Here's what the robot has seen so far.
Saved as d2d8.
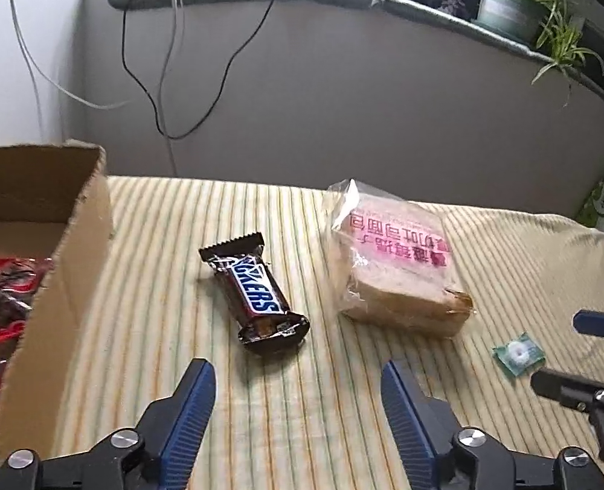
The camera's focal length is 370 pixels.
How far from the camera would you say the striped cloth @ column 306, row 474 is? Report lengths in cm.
14.6

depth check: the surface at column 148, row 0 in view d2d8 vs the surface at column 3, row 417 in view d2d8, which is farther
surface at column 148, row 0 in view d2d8

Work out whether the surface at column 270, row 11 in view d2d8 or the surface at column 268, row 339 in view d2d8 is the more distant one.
surface at column 270, row 11 in view d2d8

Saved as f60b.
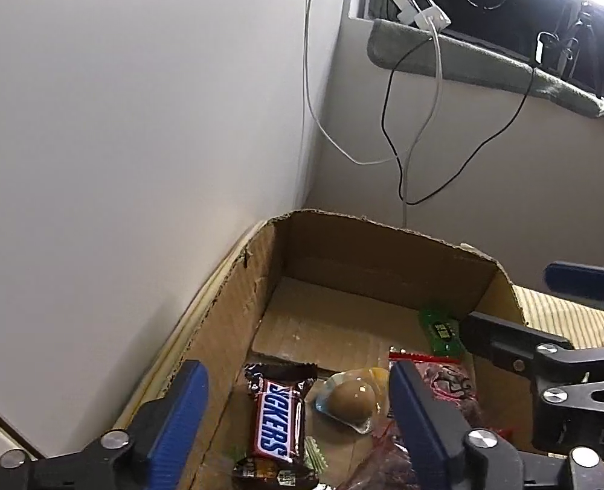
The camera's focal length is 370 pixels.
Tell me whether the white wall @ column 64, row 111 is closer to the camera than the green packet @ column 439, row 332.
Yes.

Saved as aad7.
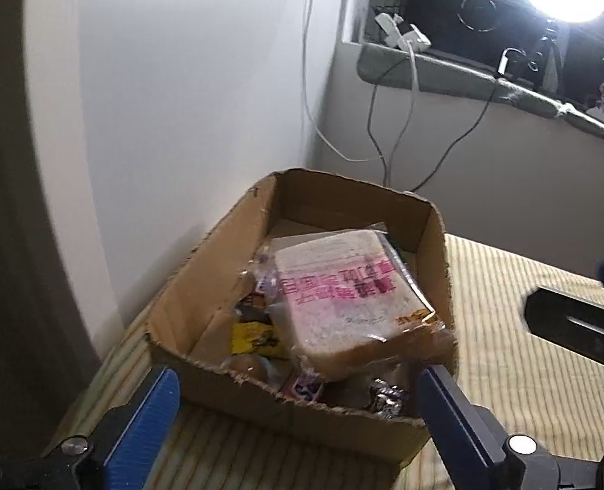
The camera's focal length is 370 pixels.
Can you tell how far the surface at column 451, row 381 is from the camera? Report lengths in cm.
9.6

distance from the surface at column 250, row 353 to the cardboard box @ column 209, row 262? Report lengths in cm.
7.1

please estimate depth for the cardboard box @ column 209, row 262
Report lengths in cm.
26.1

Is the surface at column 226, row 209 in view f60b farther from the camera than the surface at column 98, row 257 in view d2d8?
Yes.

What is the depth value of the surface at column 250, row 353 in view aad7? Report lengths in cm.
23.9

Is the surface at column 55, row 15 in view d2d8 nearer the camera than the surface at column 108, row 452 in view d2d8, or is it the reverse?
surface at column 108, row 452 in view d2d8

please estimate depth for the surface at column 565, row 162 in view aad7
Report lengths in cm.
61.8

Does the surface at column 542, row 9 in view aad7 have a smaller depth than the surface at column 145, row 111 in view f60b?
No.

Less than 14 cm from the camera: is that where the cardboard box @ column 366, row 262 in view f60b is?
No.

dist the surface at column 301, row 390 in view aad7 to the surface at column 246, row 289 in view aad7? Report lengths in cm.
12.1

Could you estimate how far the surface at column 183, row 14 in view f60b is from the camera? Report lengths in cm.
15.8

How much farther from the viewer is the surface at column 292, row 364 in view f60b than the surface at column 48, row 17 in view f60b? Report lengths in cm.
14.1

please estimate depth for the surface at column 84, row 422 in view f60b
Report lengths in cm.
15.3

